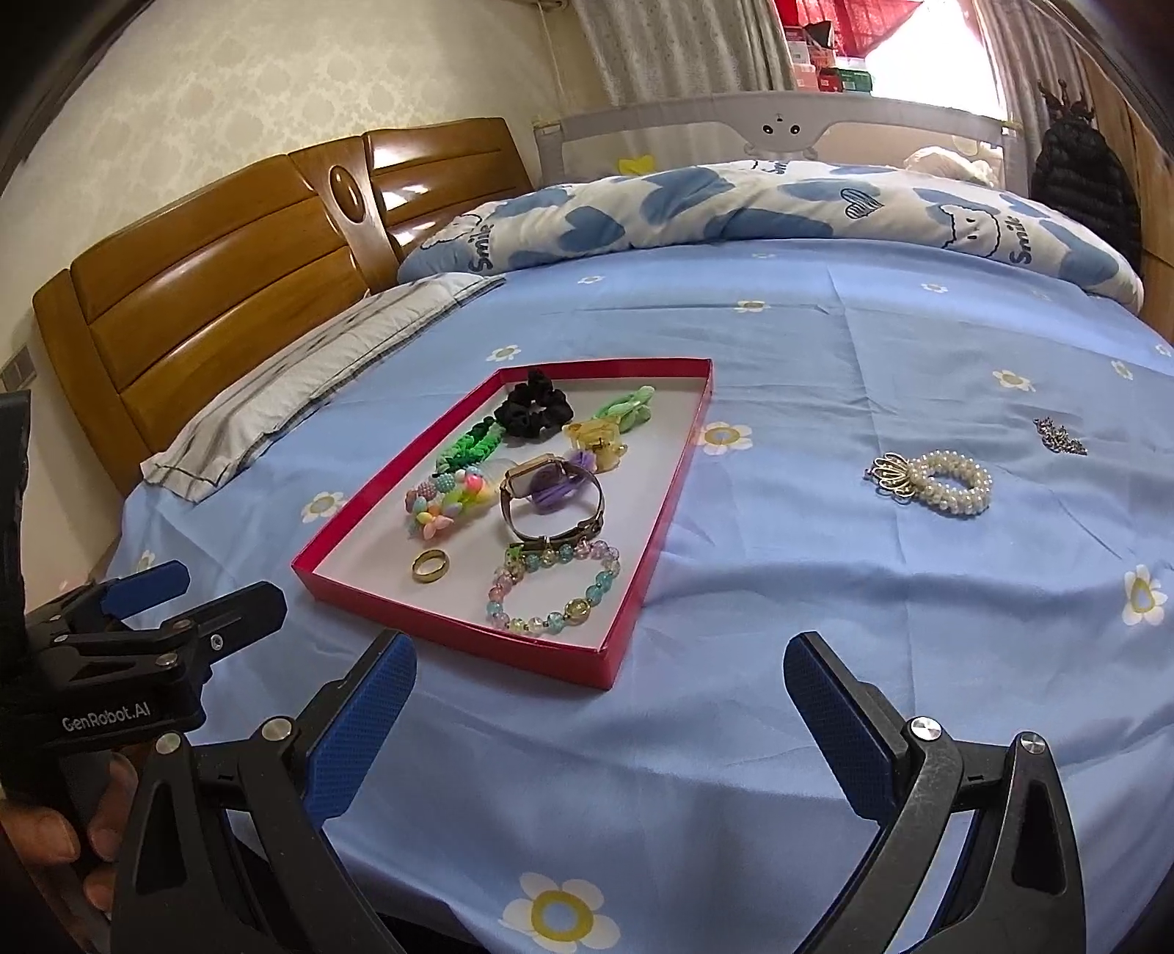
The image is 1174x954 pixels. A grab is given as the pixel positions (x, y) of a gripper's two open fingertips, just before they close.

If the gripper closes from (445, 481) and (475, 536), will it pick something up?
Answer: Yes

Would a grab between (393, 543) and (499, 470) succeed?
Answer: Yes

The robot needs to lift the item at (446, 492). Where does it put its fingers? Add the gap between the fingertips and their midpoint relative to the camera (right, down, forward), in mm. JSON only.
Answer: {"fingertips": [[398, 517], [504, 493]], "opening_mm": 78, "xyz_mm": [-98, 1, 287]}

